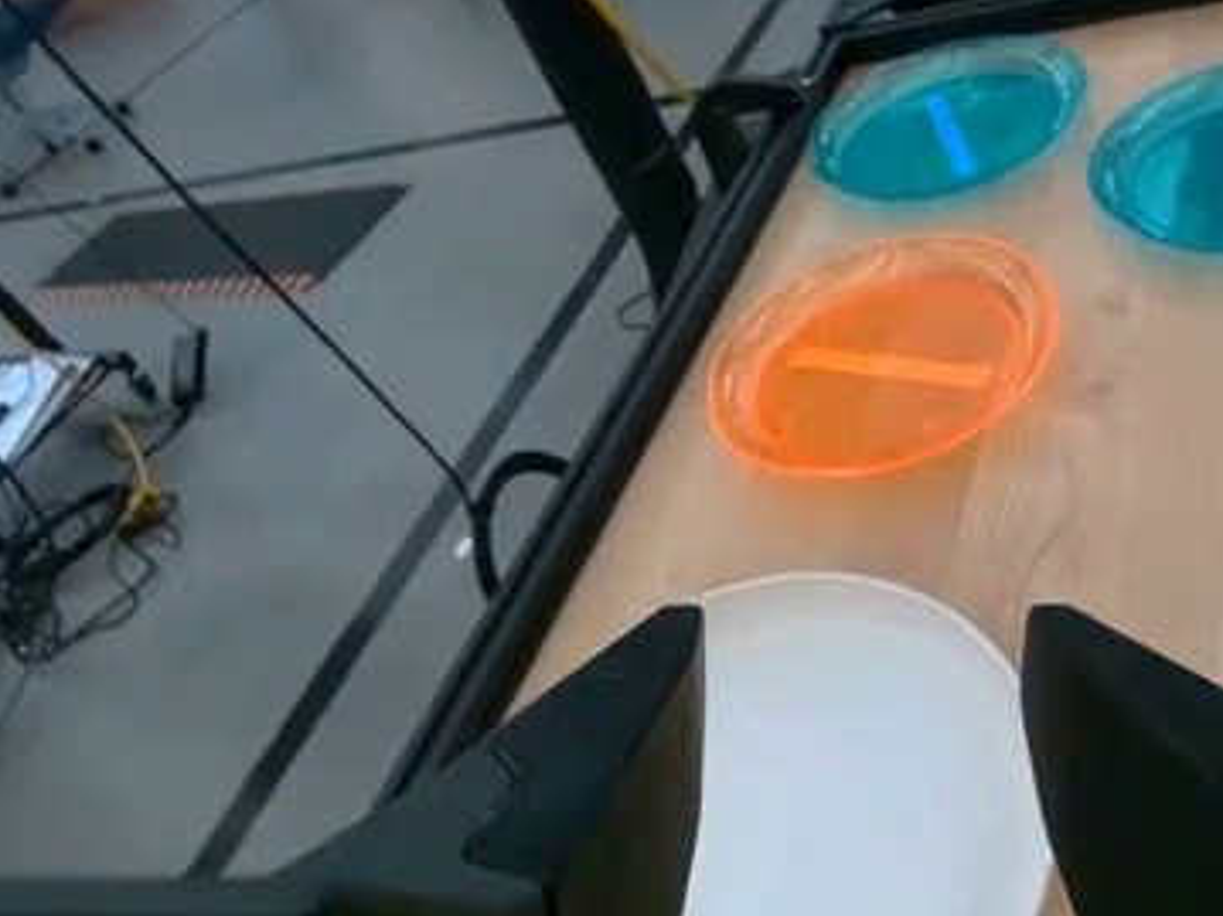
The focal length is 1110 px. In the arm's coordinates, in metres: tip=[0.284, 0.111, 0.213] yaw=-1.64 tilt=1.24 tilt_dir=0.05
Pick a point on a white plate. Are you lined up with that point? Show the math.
White plate: pixel (843, 795)
Where the gripper would land if lowered vertically: below the image
Offset right in the image: about -0.060 m
Offset up in the image: about 0.133 m
Image right, in the arm's axes = (cos(yaw), sin(yaw)) = (cos(-1.64), sin(-1.64)) = (-0.069, -0.998)
Image up, in the arm's axes = (-sin(yaw), cos(yaw)) = (0.998, -0.069)
Move = offset right * image right + offset up * image up = -0.060 * (-0.069, -0.998) + 0.133 * (0.998, -0.069) = (0.137, 0.051) m
Target = tip + move = (0.284, 0.111) + (0.137, 0.051) = (0.421, 0.162) m
Length of the move = sqrt(0.137^2 + 0.051^2) = 0.146 m
Lined up (within 0.02 m)? 0.146 >= 0.02, so no
